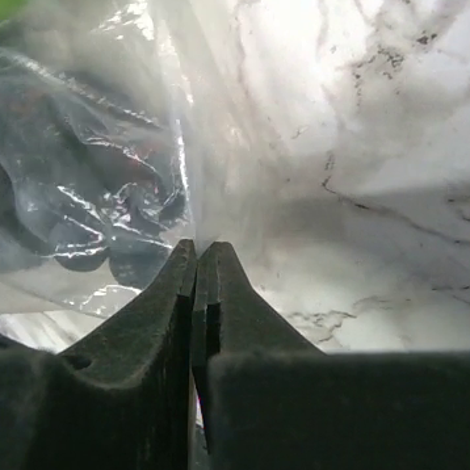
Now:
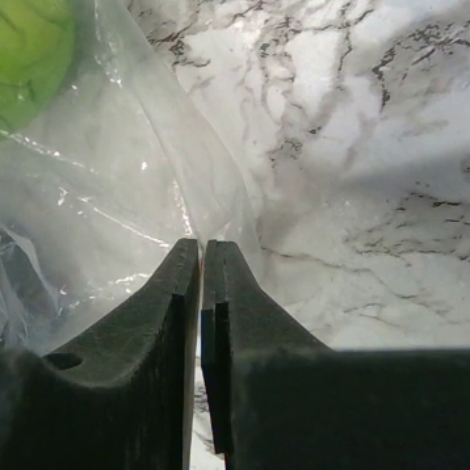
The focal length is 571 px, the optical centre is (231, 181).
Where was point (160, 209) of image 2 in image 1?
[204, 126]
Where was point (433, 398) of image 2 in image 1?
on the gripper
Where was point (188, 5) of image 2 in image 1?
out of view
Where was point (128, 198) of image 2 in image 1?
[165, 108]
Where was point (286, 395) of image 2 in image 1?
on the gripper
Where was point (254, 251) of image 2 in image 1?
[319, 193]
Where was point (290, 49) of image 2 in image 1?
out of view
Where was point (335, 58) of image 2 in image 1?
out of view
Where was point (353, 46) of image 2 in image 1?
out of view
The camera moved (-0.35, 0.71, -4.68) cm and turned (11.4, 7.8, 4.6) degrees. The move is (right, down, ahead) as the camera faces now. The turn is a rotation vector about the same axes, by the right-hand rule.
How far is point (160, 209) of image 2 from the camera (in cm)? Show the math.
In image 1: (204, 126)
Lens distortion: small
Without the rotation = (204, 126) rotated by (-11.4, -7.8, -4.6) degrees = (125, 246)
Parallax in y = 246 - 209 = 37 px
Pixels from centre = 246 - 181 = 65 px
Depth = (focal length * move down - pixels from centre * move ahead) / parallax = (571 * 0.71 - 65 * (-4.68)) / 37 = (405.41 - (-304.2)) / 37 = 709.61 / 37 = 19.2 cm
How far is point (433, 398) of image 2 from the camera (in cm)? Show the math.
In image 1: it moves with the camera, so can't triangulate
Depth: about 3.2 cm
